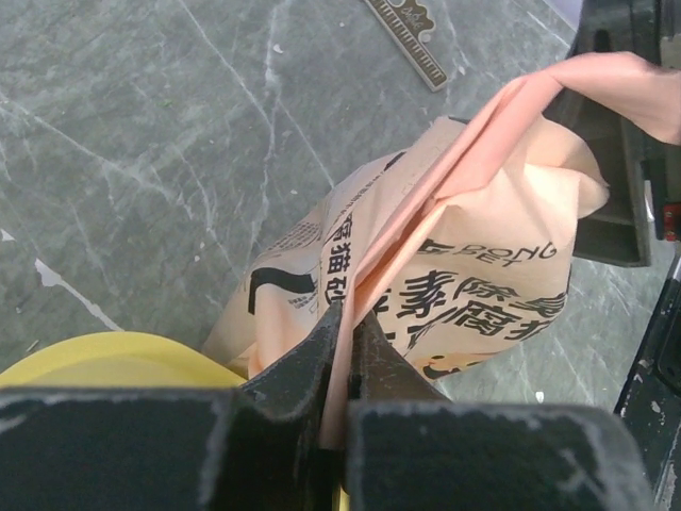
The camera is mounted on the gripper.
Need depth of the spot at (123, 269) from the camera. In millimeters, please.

Looks like 325 millimeters.

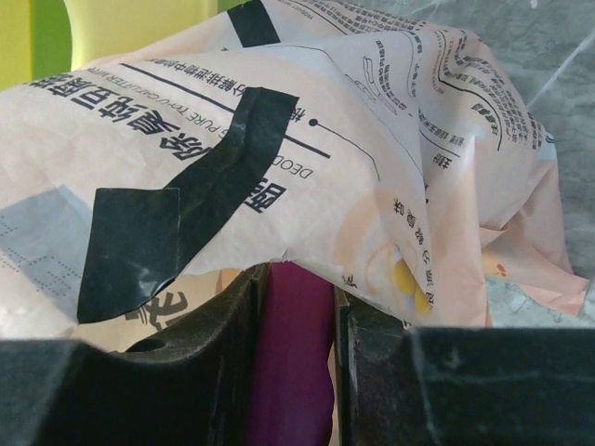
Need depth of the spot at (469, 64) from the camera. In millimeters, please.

Looks like 179 millimeters.

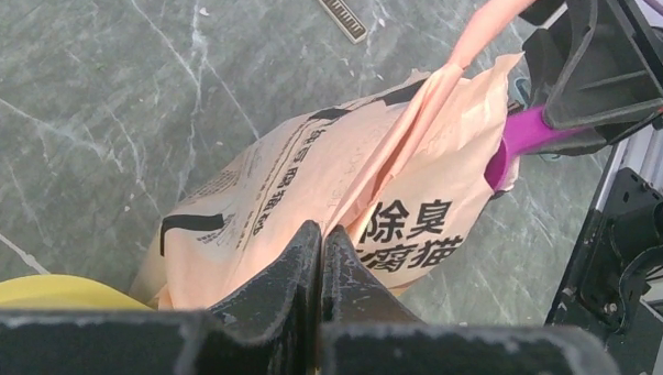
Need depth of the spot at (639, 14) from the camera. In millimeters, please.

Looks like 304 millimeters.

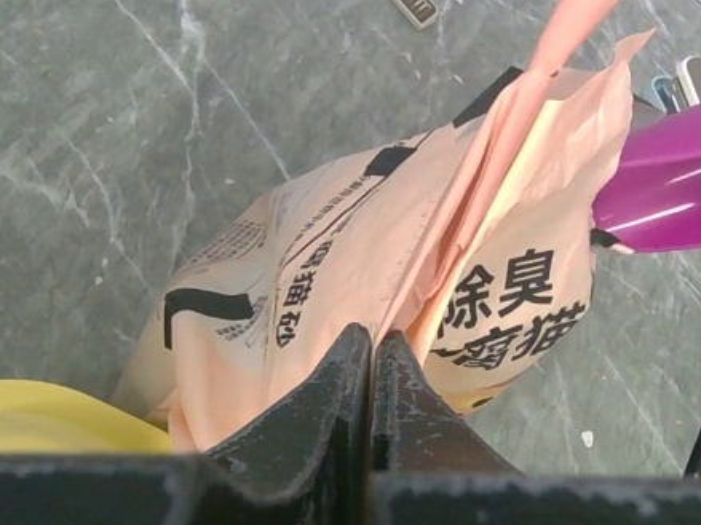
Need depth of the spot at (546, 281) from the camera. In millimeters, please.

Looks like 181 millimeters.

